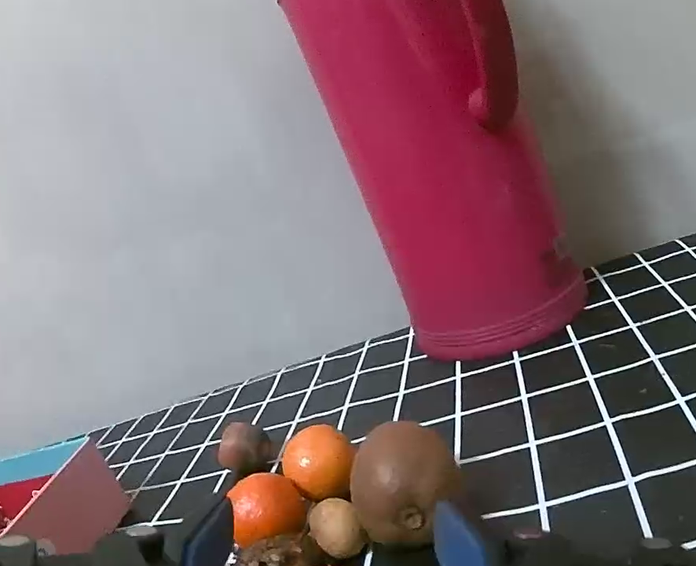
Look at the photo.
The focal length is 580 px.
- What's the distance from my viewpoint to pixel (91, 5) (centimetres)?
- 47.0 centimetres
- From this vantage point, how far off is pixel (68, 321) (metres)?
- 0.567 metres
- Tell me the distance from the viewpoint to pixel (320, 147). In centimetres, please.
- 47.5 centimetres
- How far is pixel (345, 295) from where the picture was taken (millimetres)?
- 504 millimetres
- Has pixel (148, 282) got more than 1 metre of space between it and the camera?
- no
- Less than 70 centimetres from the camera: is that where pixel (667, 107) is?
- yes
